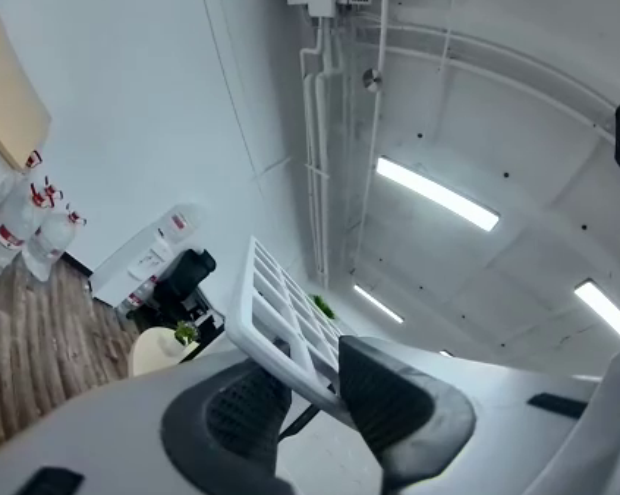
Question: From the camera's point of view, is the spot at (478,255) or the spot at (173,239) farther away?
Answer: spot at (478,255)

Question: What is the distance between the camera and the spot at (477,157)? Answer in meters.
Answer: 1.96

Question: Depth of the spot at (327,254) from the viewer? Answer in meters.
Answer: 4.30

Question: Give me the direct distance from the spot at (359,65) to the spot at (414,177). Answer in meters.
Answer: 1.37

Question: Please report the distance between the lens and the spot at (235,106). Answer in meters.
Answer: 1.85

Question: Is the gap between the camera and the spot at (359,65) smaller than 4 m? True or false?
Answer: true

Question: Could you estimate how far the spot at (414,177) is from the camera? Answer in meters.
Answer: 1.82

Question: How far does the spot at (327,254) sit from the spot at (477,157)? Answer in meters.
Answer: 2.98

